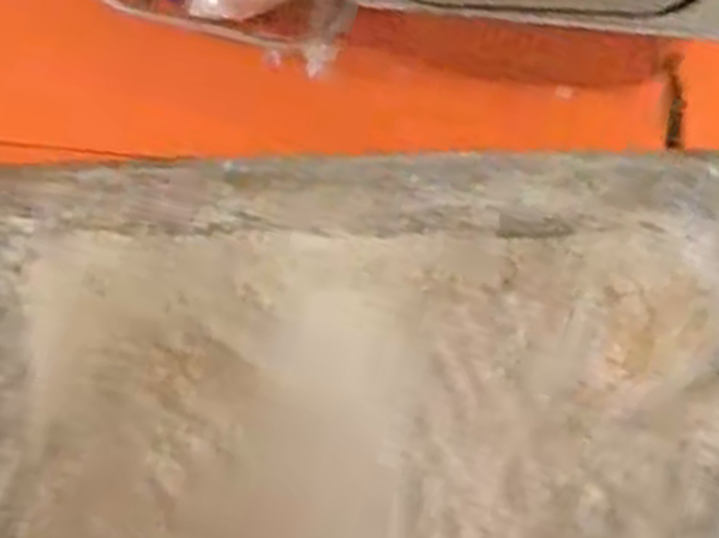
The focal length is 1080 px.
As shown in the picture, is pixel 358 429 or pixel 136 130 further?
pixel 136 130

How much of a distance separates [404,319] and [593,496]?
187mm

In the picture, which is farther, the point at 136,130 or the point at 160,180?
the point at 136,130

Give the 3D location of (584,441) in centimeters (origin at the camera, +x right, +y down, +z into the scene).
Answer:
(16.4, 12.5, 78.1)

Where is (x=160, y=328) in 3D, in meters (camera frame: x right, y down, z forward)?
(-0.146, 0.043, 0.811)

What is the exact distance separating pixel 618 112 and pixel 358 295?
29.2 centimetres

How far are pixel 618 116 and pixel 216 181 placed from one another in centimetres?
37.5

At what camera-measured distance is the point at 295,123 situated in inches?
47.79

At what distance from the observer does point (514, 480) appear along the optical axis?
0.757 meters

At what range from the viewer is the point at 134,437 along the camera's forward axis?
31.39 inches

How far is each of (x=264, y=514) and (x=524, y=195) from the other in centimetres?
29.3

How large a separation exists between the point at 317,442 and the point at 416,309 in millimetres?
120

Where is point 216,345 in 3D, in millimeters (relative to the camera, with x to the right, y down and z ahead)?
(-105, 56, 811)

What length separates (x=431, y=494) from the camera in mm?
767

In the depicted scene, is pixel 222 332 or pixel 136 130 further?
pixel 136 130

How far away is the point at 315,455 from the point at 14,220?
265 millimetres

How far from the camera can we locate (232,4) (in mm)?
857

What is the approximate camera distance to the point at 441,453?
2.537 feet

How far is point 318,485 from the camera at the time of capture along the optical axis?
0.787m

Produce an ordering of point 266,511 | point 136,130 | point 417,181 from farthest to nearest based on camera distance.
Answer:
point 136,130 > point 266,511 > point 417,181

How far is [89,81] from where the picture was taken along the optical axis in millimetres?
1173

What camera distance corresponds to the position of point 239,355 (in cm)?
81.0

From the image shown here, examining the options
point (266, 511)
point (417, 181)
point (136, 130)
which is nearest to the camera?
point (417, 181)
